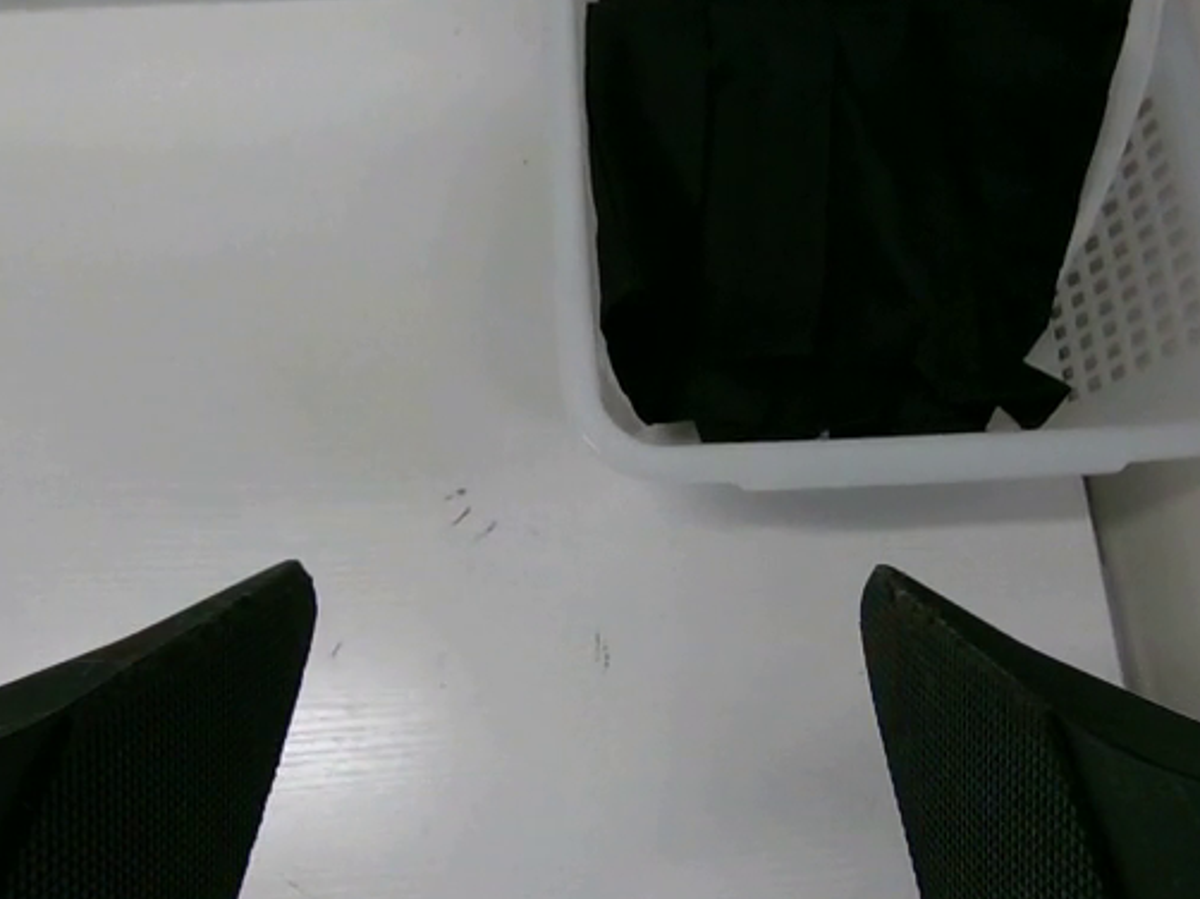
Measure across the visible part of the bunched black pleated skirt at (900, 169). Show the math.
True size ≈ 21.8 cm
Endpoints: (591, 169), (1086, 169)
Apparent size = 1086 − 591 = 495 px
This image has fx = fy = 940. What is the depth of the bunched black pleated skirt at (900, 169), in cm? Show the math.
Depth = focal length × true size / apparent size = 940 × 21.8 / 495 = 41.4 cm
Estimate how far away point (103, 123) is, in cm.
49.4
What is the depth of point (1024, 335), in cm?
43.6
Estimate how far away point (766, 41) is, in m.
0.40
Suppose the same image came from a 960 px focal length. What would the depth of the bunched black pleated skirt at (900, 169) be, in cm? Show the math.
Depth = focal length × true size / apparent size = 960 × 21.8 / 495 = 42.3 cm
